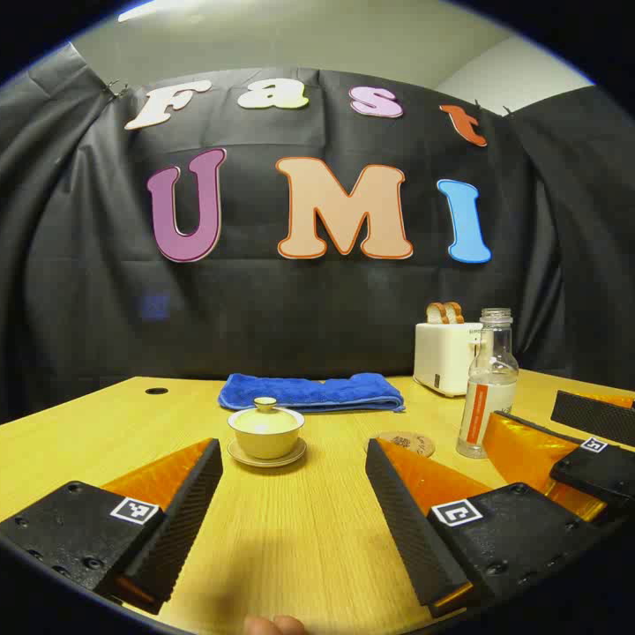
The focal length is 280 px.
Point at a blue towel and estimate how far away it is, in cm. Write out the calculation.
Pixel: (357, 393)
Opposite edges: (220, 392), (399, 392)
Size in the image = 399 - 220 = 179 px
Real size ≈ 31.8 cm
Depth = focal length * real size / size in the image = 280 * 31.8 / 179 = 49.7 cm
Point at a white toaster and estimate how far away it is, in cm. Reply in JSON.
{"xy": [448, 342], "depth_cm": 47.9}
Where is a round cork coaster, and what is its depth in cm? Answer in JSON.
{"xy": [421, 444], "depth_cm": 30.0}
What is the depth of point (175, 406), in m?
0.474
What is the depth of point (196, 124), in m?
0.613
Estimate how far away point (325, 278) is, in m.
0.657
